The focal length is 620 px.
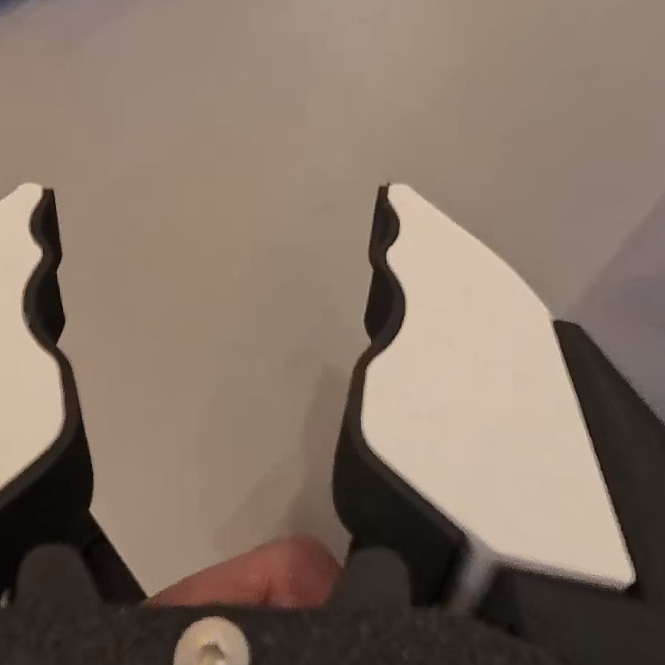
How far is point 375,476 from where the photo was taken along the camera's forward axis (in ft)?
0.244

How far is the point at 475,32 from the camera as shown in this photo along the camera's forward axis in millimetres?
260

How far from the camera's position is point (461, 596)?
74mm

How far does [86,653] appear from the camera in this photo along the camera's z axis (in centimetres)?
5.2

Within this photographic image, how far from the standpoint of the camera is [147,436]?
0.624 ft

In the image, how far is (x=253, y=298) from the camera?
210 millimetres

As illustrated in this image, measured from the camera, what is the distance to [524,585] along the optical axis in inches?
2.66

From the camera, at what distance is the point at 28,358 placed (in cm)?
7.7
